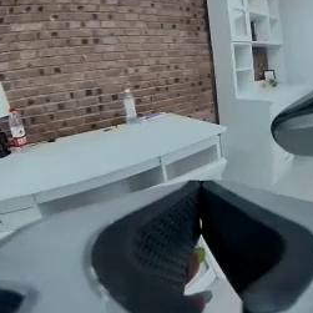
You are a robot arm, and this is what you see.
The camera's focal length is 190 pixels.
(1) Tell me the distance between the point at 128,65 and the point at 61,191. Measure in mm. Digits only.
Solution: 984
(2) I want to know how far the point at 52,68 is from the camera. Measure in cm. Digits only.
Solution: 108.1
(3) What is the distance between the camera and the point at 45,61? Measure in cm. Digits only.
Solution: 104.4
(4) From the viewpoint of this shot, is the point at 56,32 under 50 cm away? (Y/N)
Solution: N
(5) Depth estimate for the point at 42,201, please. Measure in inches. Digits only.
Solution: 26.9
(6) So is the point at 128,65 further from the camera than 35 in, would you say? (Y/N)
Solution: Y
